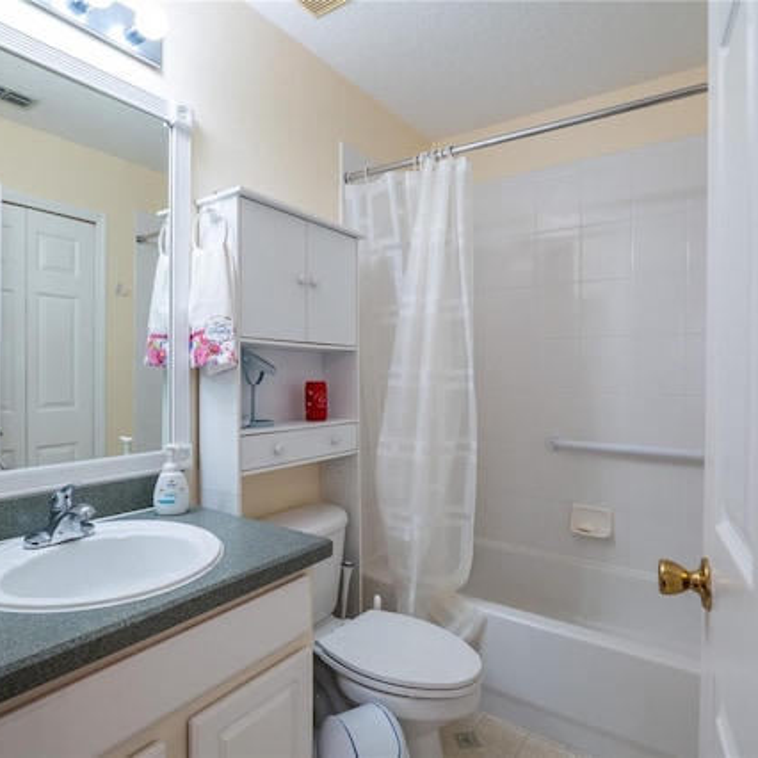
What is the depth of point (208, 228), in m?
1.45
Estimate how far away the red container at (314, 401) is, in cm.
178.3
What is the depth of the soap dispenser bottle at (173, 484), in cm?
130.5
